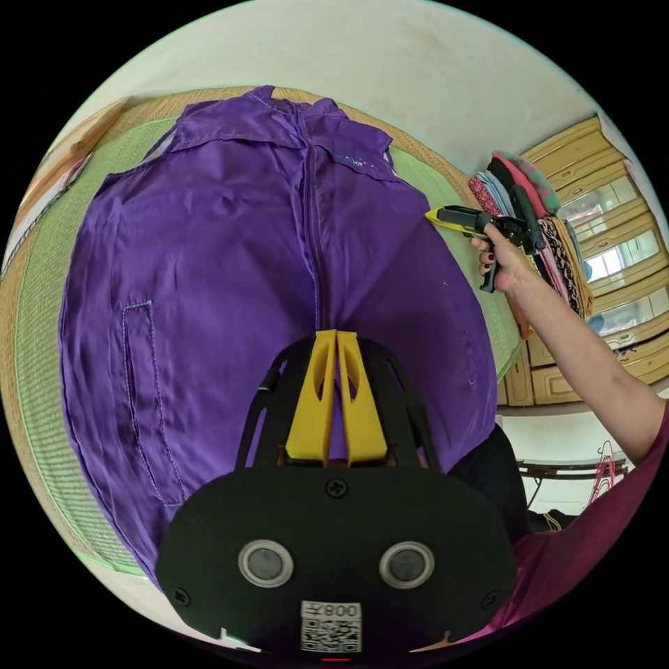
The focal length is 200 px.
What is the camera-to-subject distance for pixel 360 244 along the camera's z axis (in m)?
0.270

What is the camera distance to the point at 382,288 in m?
0.273

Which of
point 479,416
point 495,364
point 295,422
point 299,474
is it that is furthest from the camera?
point 495,364

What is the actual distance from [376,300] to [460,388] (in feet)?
0.770

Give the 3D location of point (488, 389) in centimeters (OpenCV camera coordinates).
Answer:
(34.6, 11.3, 36.3)

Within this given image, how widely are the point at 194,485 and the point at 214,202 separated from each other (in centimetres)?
34.2

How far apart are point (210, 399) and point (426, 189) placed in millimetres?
873

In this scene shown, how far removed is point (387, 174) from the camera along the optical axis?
38.4 centimetres

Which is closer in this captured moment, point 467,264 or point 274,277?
point 274,277

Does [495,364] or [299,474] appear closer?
[299,474]

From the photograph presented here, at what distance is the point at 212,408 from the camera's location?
0.160 m

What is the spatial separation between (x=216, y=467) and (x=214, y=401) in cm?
6.9

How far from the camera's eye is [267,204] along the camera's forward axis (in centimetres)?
22.8

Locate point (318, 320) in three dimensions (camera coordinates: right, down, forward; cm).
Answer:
(-2.2, -2.2, 22.0)

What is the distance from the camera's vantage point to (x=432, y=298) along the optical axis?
323 millimetres

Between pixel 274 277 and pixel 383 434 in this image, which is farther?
pixel 274 277

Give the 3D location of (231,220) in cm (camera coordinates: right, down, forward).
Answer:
(-13.4, -15.2, 20.0)

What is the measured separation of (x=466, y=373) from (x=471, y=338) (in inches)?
3.10

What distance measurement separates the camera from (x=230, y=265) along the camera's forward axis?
191 millimetres

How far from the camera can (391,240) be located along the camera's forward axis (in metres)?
0.312

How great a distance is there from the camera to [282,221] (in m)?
0.229

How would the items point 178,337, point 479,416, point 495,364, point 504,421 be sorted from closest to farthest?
point 178,337 < point 479,416 < point 495,364 < point 504,421

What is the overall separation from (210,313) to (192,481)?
0.176 m
